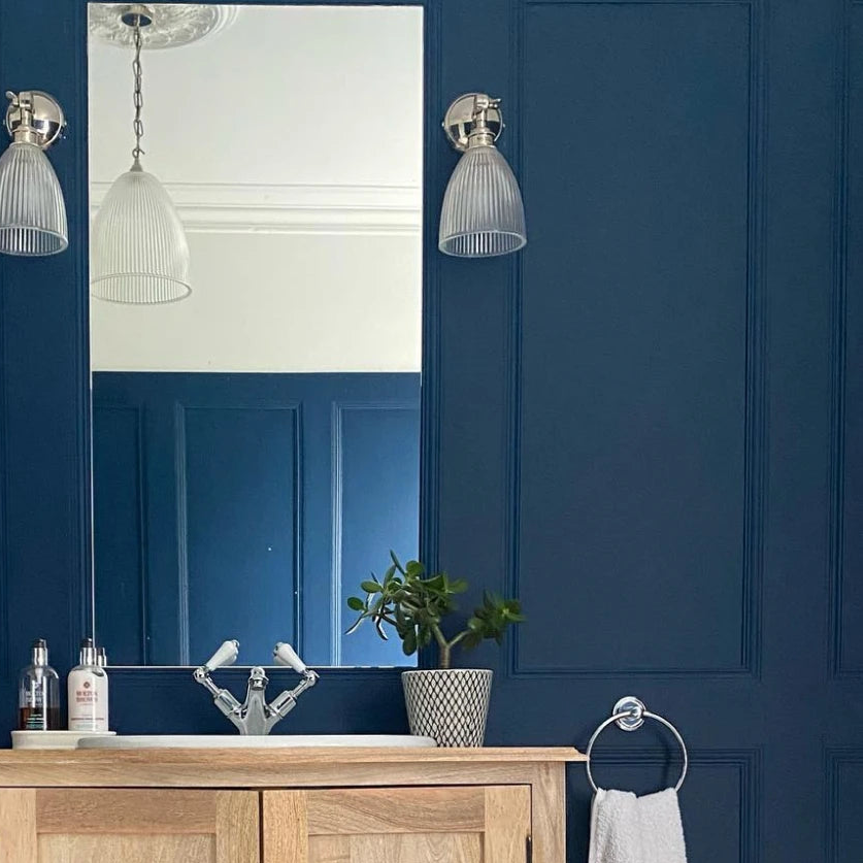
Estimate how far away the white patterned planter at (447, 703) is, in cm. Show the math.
Edges: (405, 706), (489, 706)
True size ≈ 12.5 cm
Size in pixels = 489 - 405 = 84 px
Focal length ≈ 1600 px
Depth = focal length * true size / size in pixels = 1600 * 12.5 / 84 = 238.1 cm
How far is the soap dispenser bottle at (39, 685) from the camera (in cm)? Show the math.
Edges: (40, 639), (40, 731)
True size ≈ 14.2 cm
Size in pixels = 731 - 639 = 92 px
Depth = focal length * true size / size in pixels = 1600 * 14.2 / 92 = 247.0 cm
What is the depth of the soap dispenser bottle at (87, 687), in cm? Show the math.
Edges: (88, 638), (87, 735)
True size ≈ 14.6 cm
Size in pixels = sqrt((88 - 87)^2 + (735 - 638)^2) = 97 px
Depth = focal length * true size / size in pixels = 1600 * 14.6 / 97 = 240.8 cm
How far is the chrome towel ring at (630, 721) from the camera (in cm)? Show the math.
Edges: (583, 753), (688, 753)
True size ≈ 16.7 cm
Size in pixels = 688 - 583 = 105 px
Depth = focal length * true size / size in pixels = 1600 * 16.7 / 105 = 254.5 cm
